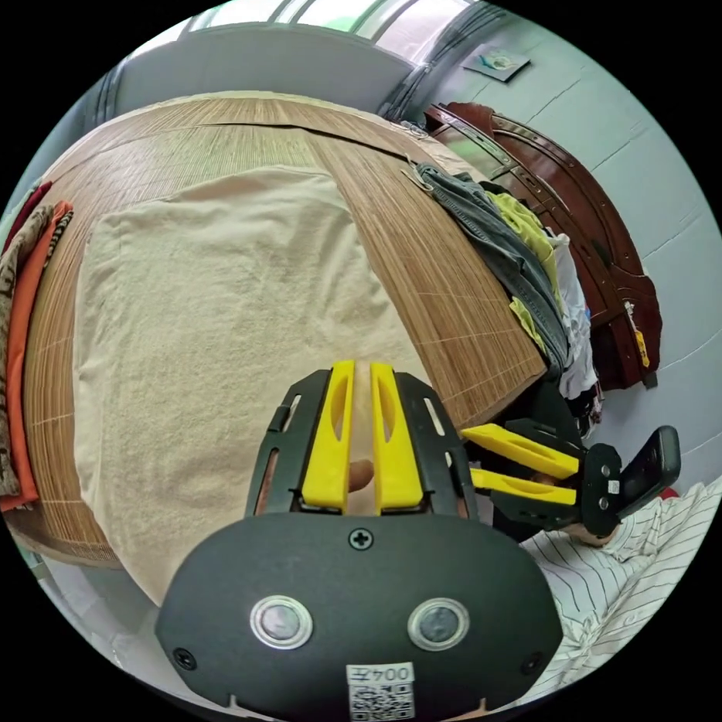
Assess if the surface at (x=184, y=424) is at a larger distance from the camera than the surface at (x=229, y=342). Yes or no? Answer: no
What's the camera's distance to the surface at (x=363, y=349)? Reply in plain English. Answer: About 21cm.
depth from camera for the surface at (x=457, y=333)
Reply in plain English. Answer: Close to 31cm.
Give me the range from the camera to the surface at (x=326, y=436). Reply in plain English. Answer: It's roughly 8cm from the lens.
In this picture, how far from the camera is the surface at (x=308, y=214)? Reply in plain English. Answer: Its depth is about 22cm.
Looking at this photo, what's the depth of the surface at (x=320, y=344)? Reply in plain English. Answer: Maybe 20cm.
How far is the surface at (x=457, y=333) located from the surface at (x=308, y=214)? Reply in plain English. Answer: Just about 26cm.
